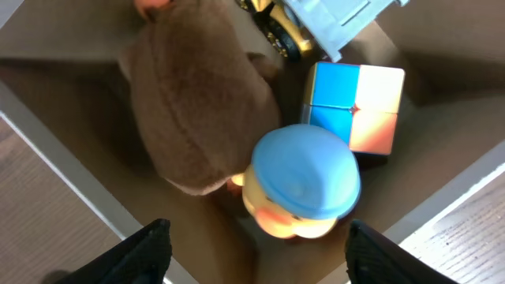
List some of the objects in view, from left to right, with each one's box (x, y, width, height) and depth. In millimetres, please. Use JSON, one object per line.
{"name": "cardboard box", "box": [0, 0, 505, 284], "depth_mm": 142}
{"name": "brown plush toy", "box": [120, 0, 160, 195], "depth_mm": 123}
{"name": "toy with blue cap", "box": [234, 125, 127, 113], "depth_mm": 111}
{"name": "colorful puzzle cube", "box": [302, 62, 103, 93], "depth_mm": 139}

